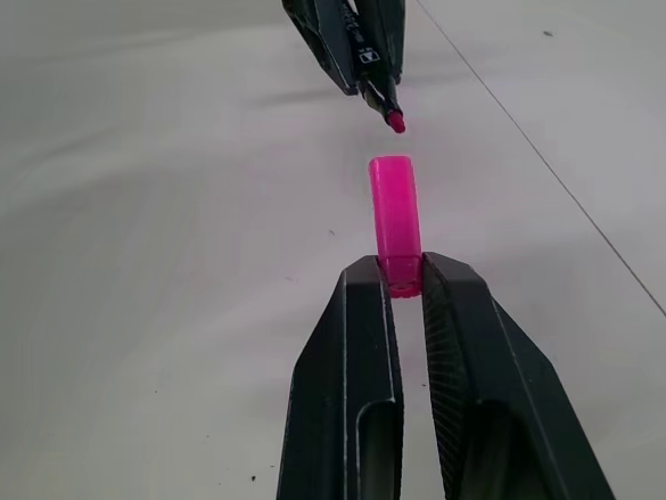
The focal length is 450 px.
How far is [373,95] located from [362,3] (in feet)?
0.100

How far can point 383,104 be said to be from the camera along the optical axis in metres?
0.160

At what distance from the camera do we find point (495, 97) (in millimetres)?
287

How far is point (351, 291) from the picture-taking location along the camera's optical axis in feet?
0.251

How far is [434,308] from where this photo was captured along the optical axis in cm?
8.2

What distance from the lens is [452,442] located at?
2.64 inches

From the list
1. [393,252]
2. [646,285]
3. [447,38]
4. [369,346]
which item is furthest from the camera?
[447,38]

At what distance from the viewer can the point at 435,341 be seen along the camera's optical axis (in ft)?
0.260

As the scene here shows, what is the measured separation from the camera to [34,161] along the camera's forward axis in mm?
247

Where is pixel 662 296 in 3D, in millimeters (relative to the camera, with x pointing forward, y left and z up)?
(217, -161, -23)

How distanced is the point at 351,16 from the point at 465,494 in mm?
147

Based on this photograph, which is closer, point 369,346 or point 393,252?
point 369,346

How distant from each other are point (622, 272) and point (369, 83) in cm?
16.6

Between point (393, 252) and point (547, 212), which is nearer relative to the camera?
point (393, 252)

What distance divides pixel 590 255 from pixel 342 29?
16.9 cm

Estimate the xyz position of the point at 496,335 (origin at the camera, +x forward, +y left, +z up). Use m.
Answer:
(0.067, -0.025, -0.013)

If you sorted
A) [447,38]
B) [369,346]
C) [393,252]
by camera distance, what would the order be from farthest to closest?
[447,38], [393,252], [369,346]

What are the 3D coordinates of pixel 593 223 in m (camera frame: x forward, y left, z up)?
(0.240, -0.140, 0.014)

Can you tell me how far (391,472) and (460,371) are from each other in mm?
17

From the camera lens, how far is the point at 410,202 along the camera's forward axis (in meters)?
0.100

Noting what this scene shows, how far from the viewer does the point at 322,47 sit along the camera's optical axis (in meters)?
0.151
